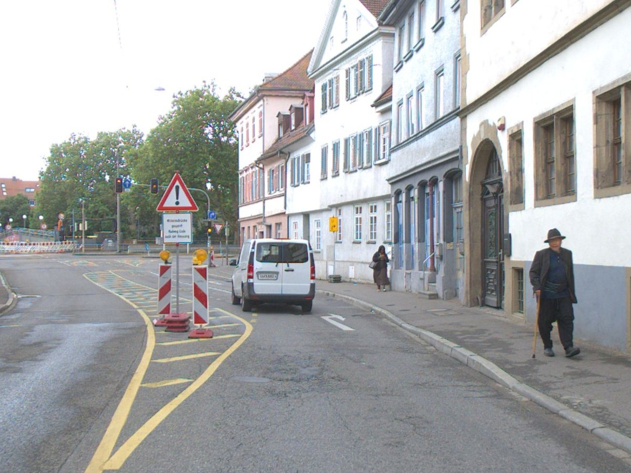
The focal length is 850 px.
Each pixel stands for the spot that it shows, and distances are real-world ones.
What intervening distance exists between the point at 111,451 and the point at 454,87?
59.8ft

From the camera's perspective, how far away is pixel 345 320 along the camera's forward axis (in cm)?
2028

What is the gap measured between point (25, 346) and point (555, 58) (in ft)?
33.4

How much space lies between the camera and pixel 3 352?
13.6 m

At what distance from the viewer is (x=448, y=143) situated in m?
23.7

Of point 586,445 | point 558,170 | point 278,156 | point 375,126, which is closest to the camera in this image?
point 586,445

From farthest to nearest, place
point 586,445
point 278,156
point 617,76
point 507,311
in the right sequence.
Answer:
point 278,156 > point 507,311 > point 617,76 > point 586,445

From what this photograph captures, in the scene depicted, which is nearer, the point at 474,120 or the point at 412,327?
the point at 412,327

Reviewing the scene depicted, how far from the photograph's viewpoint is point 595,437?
7.45 metres

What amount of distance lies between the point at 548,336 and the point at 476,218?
892 cm

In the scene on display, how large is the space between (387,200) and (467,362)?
917 inches

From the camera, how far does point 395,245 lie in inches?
1217

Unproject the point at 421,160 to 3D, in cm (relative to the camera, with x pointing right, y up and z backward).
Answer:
(335, 230, -2718)

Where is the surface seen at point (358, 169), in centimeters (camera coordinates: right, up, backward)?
(194, 288, -3846)

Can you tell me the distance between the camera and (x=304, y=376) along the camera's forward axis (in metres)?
11.1

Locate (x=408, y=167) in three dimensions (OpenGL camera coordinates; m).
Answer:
(3.15, 2.23, -28.90)

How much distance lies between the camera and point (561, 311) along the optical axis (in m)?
12.0

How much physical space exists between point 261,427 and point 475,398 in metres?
2.91

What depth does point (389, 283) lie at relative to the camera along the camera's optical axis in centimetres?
3123

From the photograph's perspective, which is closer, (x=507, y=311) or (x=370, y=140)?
(x=507, y=311)

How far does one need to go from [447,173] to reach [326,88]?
20.6 m

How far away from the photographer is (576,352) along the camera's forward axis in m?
11.6

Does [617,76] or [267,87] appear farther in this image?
[267,87]
